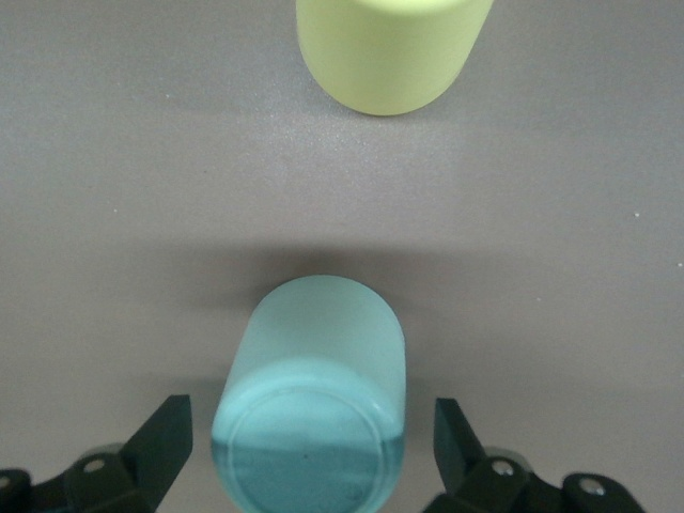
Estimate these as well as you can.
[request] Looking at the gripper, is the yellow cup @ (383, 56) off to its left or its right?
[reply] The yellow cup @ (383, 56)? right.
